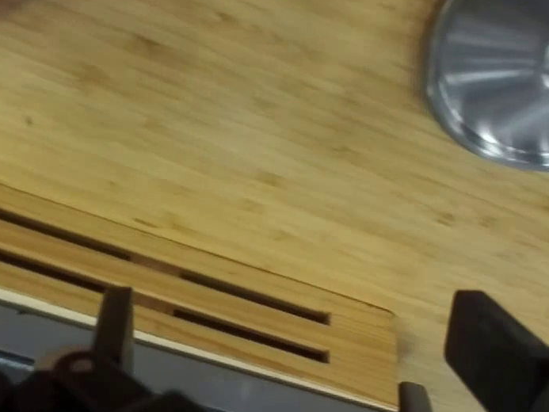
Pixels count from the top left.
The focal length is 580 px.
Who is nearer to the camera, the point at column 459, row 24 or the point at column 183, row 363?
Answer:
point at column 459, row 24
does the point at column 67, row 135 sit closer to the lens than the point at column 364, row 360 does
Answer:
Yes
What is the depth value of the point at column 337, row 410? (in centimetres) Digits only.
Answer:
31.3
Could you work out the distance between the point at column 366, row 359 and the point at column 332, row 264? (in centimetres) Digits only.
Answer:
5.8
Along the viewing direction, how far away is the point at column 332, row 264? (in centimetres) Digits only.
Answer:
34.6
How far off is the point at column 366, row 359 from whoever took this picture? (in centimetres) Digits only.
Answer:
34.1
